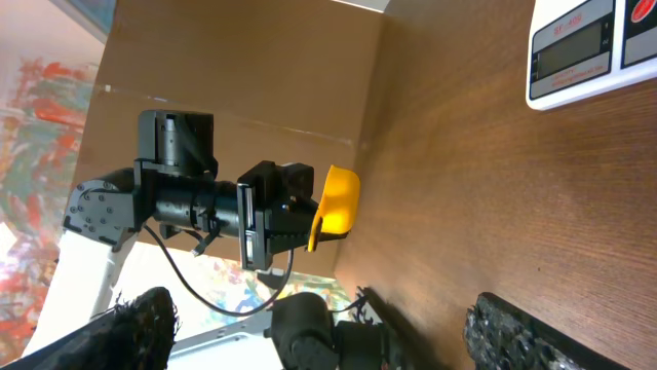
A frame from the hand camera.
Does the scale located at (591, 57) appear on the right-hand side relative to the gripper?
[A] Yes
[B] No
[A] Yes
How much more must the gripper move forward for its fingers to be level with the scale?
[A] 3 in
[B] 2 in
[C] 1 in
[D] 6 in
[D] 6 in
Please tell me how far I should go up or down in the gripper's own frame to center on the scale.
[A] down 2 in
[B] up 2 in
[B] up 2 in
